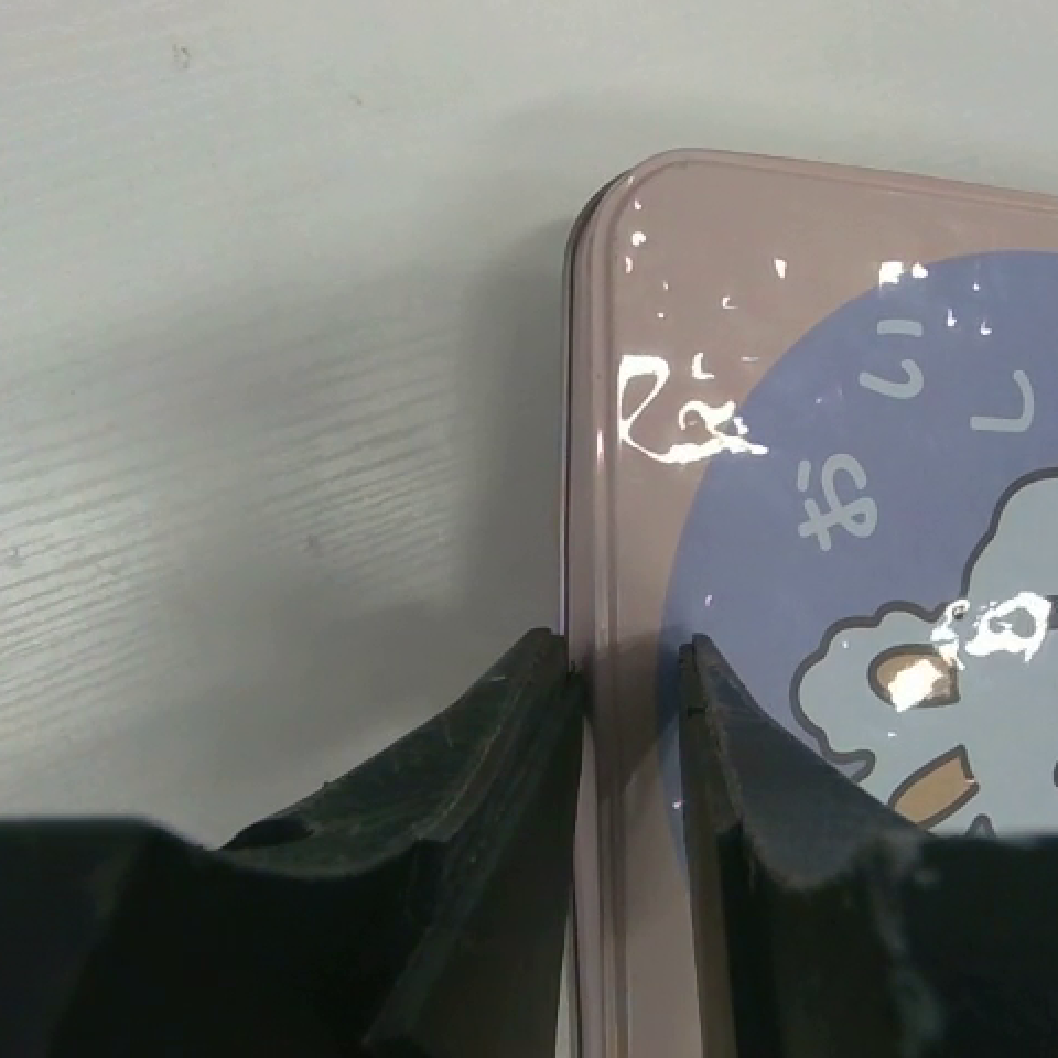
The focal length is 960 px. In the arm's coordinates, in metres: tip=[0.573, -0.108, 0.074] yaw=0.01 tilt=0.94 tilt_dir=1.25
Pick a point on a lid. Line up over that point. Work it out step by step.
Lid: at (973, 424)
Going straight down, the gripper lands at: (621, 649)
Gap right in the picture ≈ 0.064 m
Gap up in the picture ≈ 0.038 m
Picture right, in the arm's axes = (cos(yaw), sin(yaw)) = (cos(0.01), sin(0.01)) = (1.000, 0.010)
Picture up, in the arm's axes = (-sin(yaw), cos(yaw)) = (-0.010, 1.000)
Move = gap right × picture right + gap up × picture up = 0.064 × (1.000, 0.010) + 0.038 × (-0.010, 1.000) = (0.064, 0.039) m
Target = tip + move = (0.573, -0.108) + (0.064, 0.039) = (0.637, -0.069) m
Distance to move = √(0.064² + 0.039²) = 0.075 m
Lined up already (within 0.02 m)? 0.075 ≥ 0.02, so no
